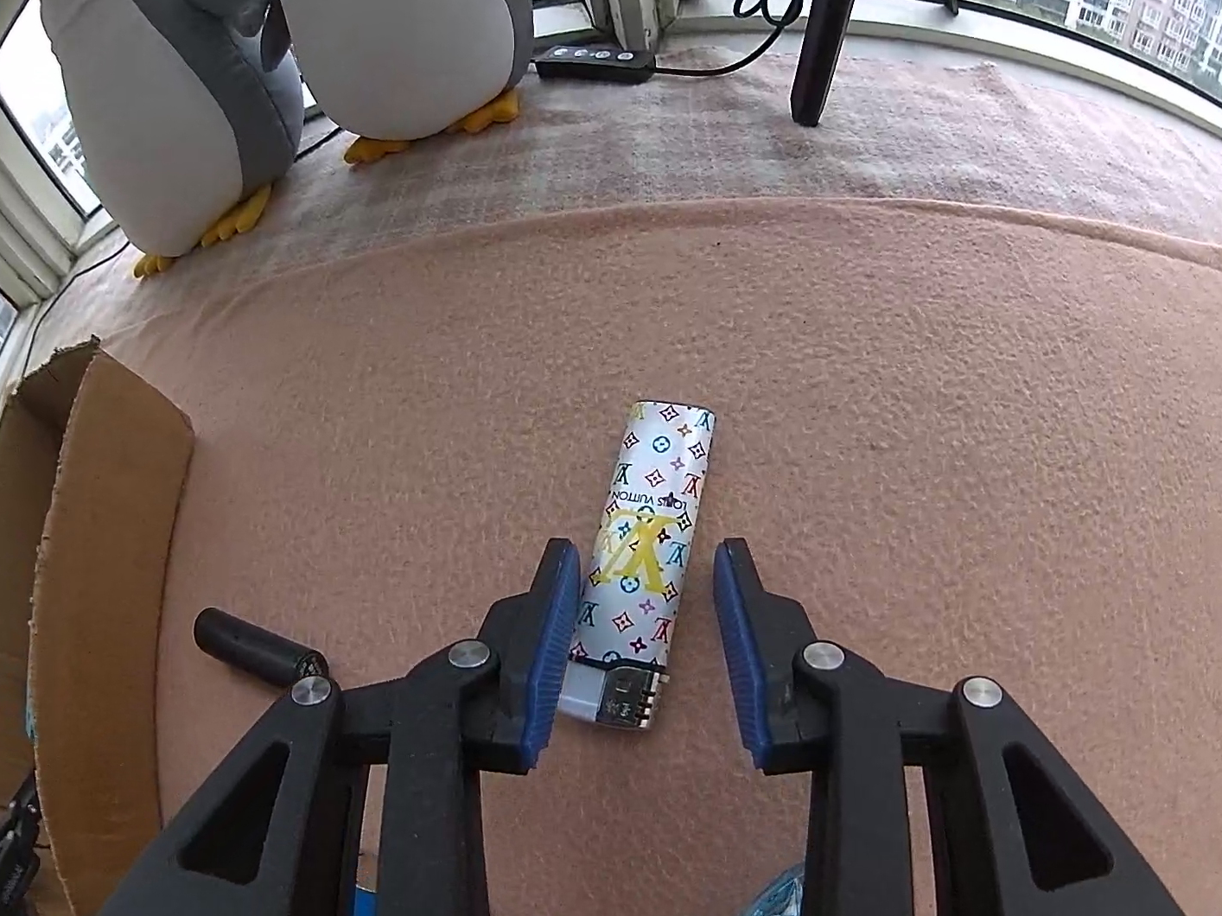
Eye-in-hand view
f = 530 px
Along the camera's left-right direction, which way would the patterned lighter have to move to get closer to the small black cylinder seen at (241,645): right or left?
left

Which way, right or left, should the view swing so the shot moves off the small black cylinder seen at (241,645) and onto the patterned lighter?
right

